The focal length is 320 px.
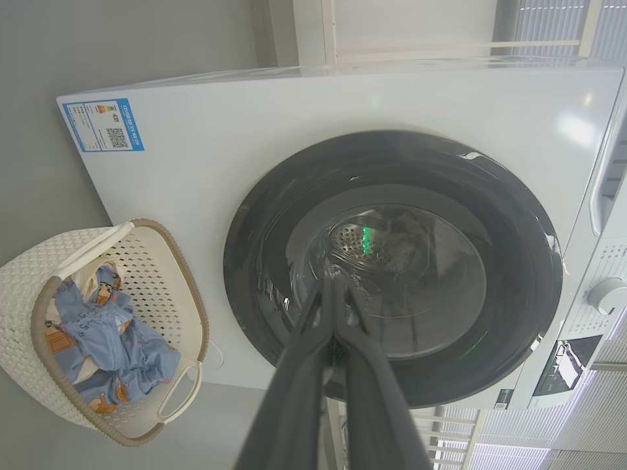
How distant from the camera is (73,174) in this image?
49.2 centimetres

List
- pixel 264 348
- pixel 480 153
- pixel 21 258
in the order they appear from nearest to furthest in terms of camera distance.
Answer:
pixel 480 153
pixel 21 258
pixel 264 348

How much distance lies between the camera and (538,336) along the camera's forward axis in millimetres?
431

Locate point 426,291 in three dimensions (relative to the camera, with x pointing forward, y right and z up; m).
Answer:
(0.515, 0.184, -0.092)

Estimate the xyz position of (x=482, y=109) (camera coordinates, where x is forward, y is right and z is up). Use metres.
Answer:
(0.334, 0.185, 0.138)

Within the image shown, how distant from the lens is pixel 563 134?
32.4cm

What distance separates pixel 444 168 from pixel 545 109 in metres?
0.12

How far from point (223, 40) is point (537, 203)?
85.7 centimetres

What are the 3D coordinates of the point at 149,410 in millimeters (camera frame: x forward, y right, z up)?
(498, -241, -259)

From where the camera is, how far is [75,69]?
482mm

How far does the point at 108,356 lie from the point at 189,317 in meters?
0.15

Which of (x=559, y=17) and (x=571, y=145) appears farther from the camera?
(x=559, y=17)

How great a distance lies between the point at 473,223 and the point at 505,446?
243.2 centimetres

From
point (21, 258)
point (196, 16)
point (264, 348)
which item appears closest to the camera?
point (21, 258)

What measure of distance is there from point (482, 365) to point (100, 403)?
0.55 metres

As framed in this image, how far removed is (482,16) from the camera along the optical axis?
3.044ft

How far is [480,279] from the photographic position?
1.487 feet

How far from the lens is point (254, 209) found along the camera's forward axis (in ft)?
1.39

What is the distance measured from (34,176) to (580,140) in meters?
0.67

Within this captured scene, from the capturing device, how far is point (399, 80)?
1.108ft

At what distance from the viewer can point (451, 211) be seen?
1.320 feet

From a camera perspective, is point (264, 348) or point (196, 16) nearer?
point (264, 348)

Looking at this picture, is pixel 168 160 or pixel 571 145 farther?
pixel 168 160
